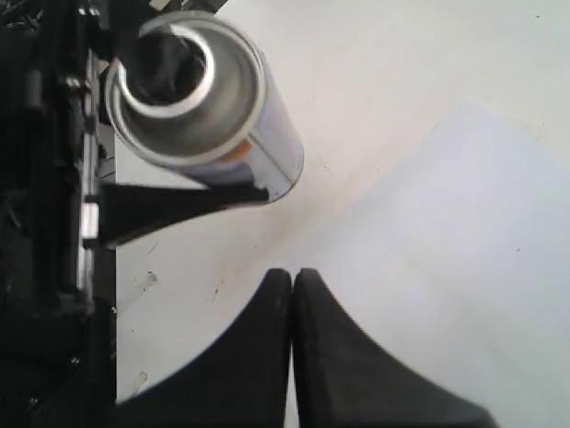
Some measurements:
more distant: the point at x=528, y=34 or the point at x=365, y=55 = point at x=365, y=55
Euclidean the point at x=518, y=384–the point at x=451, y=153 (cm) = 15.8
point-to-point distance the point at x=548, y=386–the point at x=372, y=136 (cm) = 23.3
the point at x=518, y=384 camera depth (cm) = 23.2
